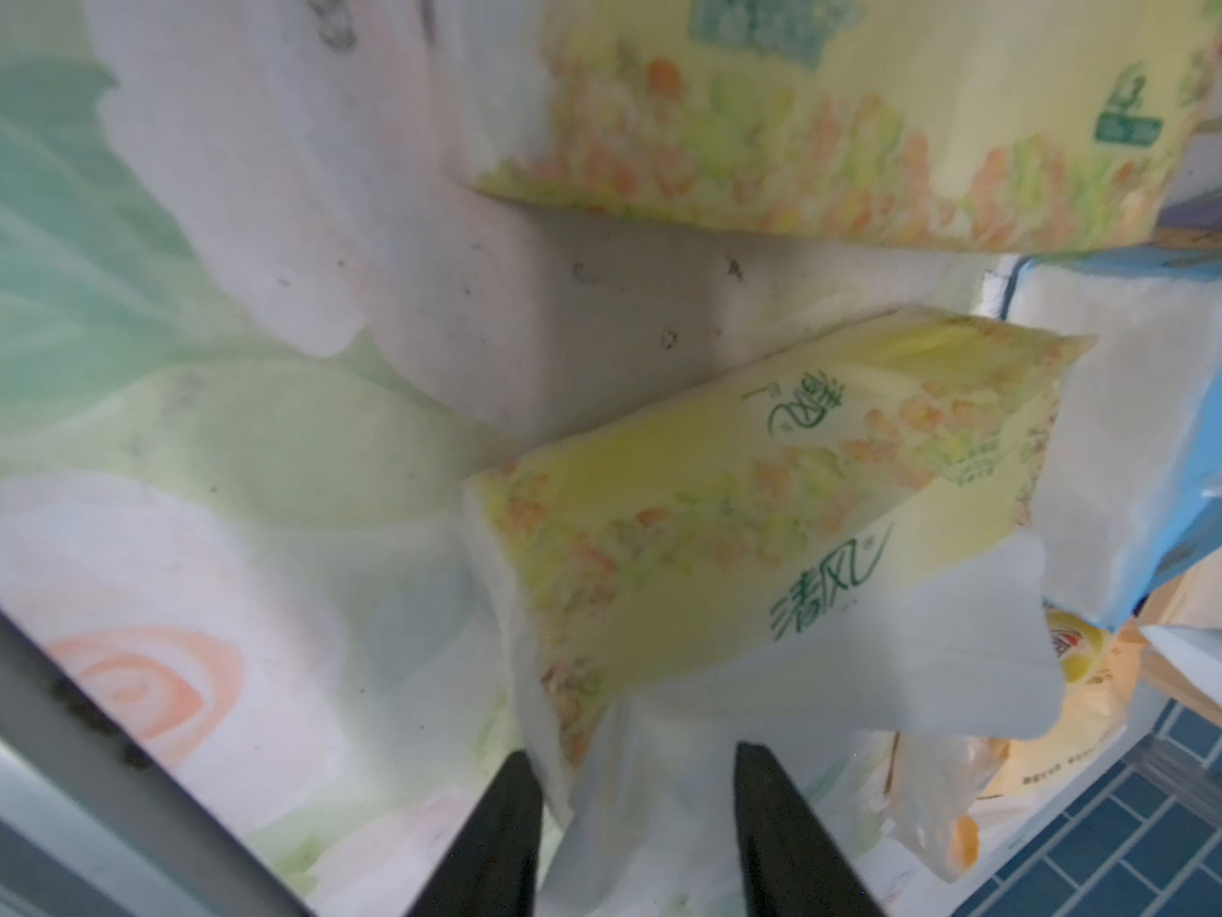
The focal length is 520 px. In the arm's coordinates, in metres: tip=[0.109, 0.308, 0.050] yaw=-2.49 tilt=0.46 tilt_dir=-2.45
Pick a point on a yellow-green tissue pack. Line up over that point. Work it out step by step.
Yellow-green tissue pack: at (992, 125)
Going straight down, the gripper lands at: (556, 624)
Error right in the image ≈ 0.057 m
Error up in the image ≈ 0.098 m
Image right, in the arm's axes = (cos(yaw), sin(yaw)) = (cos(-2.49), sin(-2.49)) = (-0.795, -0.606)
Image up, in the arm's axes = (-sin(yaw), cos(yaw)) = (0.606, -0.795)
Move = error right × image right + error up × image up = 0.057 × (-0.795, -0.606) + 0.098 × (0.606, -0.795) = (0.014, -0.112) m
Target = tip + move = (0.109, 0.308) + (0.014, -0.112) = (0.123, 0.196) m
Distance to move = √(0.014² + (-0.112)²) = 0.113 m
Lined up before the move (within 0.02 m)? 0.113 ≥ 0.02, so no
